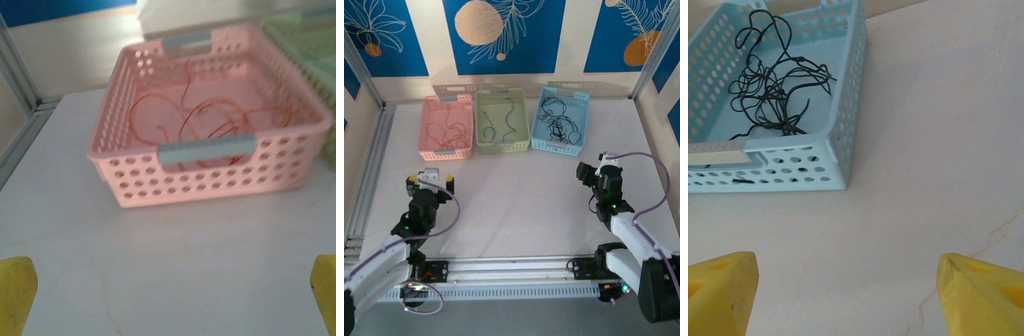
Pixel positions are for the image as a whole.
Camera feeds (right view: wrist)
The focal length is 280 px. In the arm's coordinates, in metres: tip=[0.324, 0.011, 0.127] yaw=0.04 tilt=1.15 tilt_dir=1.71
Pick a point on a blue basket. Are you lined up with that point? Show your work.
Blue basket: at (761, 178)
Spot straight below the gripper: (886, 323)
Gap right in the image ≈ -0.097 m
Gap up in the image ≈ 0.112 m
Image right, in the arm's axes = (cos(yaw), sin(yaw)) = (cos(0.04), sin(0.04)) = (0.999, 0.040)
Image up, in the arm's axes = (-sin(yaw), cos(yaw)) = (-0.040, 0.999)
Move = gap right * image right + gap up * image up = -0.097 * (0.999, 0.040) + 0.112 * (-0.040, 0.999) = (-0.101, 0.108) m
Target = tip + move = (0.324, 0.011) + (-0.101, 0.108) = (0.223, 0.119) m
Distance to move = sqrt((-0.101)^2 + 0.108^2) = 0.148 m
Lined up (within 0.02 m)? 0.148 >= 0.02, so no
